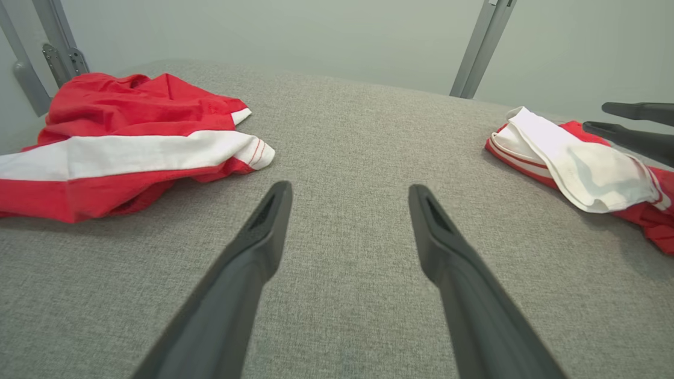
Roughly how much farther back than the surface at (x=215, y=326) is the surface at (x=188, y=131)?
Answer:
roughly 0.144 meters
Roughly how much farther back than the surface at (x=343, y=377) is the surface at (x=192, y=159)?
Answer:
roughly 0.033 meters
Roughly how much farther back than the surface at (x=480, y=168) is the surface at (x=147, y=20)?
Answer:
roughly 0.287 meters
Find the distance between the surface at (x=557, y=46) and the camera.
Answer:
roughly 0.616 meters
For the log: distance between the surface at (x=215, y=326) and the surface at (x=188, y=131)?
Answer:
roughly 0.179 meters
